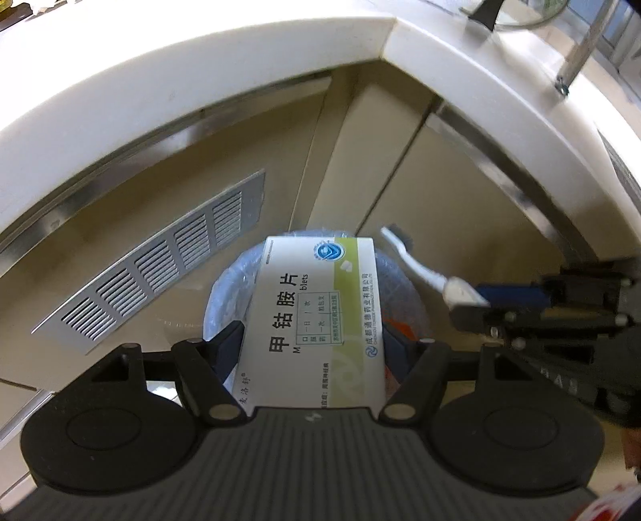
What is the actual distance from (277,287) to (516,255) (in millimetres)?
220

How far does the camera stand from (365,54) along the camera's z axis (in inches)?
6.95

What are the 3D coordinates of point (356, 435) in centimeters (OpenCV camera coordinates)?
(0.9, 3.8, 5.3)

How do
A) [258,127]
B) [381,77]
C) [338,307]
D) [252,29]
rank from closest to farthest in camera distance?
[252,29] < [338,307] < [258,127] < [381,77]

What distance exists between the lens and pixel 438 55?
0.530ft

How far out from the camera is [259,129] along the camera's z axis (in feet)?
0.665

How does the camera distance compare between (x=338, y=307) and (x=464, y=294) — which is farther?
(x=464, y=294)

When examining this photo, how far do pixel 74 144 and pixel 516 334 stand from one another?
20.7 centimetres

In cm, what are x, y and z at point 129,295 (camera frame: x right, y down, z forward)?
(-15.5, 3.6, 21.5)

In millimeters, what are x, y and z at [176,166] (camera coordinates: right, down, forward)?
(-85, -54, 167)

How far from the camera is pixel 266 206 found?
11.83 inches

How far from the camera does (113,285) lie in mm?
190

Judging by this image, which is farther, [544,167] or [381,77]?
[381,77]

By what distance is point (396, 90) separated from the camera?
0.227 m

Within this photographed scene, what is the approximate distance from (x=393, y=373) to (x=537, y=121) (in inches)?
6.99

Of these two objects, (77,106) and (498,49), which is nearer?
(77,106)

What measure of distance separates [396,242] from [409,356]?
5.46 inches

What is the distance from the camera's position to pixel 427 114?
223 millimetres

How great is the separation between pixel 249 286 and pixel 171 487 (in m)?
0.285

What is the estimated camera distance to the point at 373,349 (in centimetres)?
13.3

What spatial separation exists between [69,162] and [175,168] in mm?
86

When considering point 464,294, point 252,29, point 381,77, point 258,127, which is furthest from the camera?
point 381,77

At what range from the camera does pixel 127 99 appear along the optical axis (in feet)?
0.286
